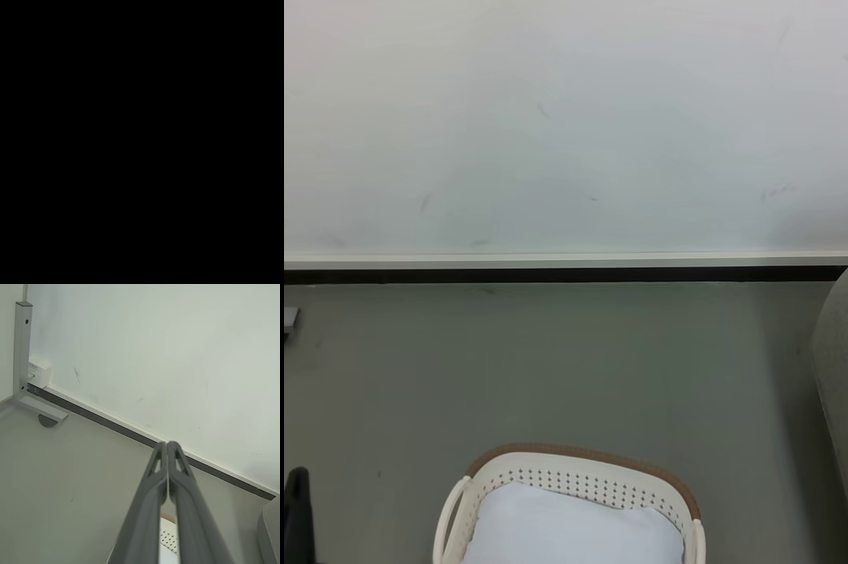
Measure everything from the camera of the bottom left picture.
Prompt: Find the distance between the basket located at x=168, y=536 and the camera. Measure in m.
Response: About 0.471m

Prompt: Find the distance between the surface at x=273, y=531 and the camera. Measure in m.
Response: About 0.550m

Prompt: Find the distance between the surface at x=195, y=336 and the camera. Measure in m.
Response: About 0.614m

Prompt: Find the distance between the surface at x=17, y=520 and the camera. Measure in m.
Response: About 0.483m

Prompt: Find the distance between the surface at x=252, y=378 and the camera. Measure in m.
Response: About 0.629m

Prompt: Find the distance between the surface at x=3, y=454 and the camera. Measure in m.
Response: About 0.609m

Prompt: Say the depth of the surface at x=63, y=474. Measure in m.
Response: About 0.628m

